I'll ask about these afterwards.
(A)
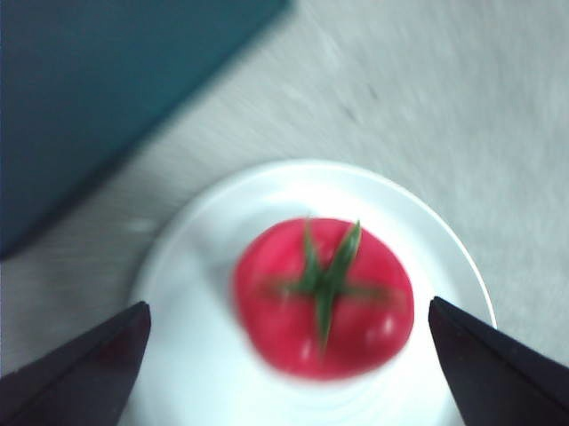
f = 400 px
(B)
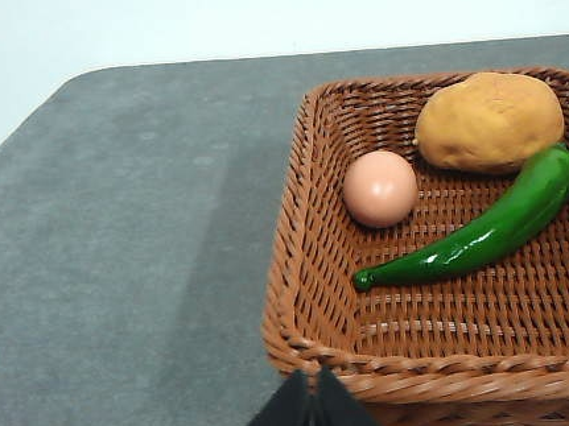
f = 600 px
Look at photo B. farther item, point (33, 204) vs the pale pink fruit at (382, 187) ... point (33, 204)
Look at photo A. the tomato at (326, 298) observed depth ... 16.4 centimeters
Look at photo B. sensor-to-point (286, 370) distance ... 20.2 centimeters
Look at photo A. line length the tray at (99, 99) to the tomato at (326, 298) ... 18.2 centimeters
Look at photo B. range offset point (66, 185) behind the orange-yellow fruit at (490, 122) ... 11.2 centimeters
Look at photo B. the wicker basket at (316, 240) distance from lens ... 28.5 centimeters
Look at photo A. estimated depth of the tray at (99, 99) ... 24.1 centimeters
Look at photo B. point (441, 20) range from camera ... 68.5 centimeters
